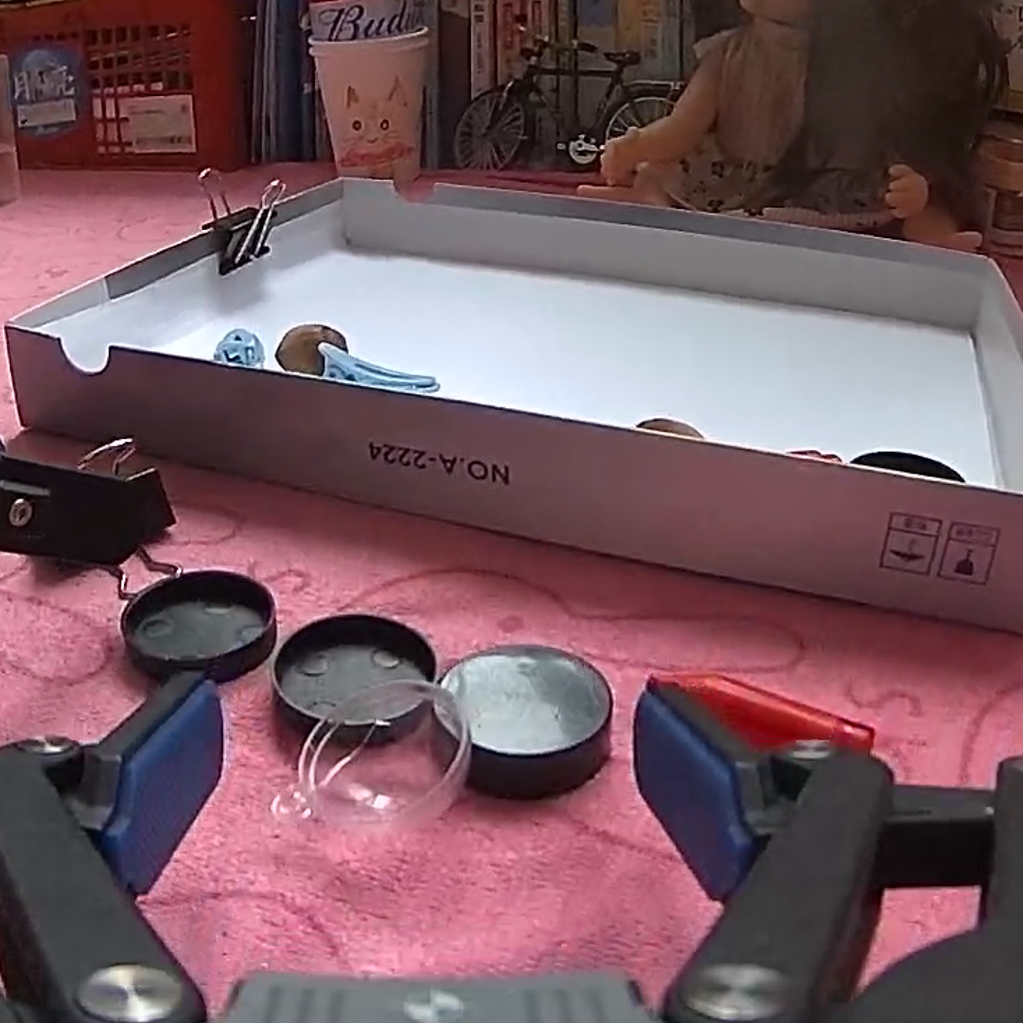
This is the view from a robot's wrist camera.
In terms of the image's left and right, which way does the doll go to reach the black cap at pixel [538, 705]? left
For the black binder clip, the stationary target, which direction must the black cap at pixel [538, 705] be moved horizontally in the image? left
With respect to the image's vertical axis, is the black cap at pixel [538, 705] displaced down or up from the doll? down
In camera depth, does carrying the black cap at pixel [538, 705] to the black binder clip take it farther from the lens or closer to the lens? farther
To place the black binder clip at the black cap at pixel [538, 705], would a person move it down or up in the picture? down
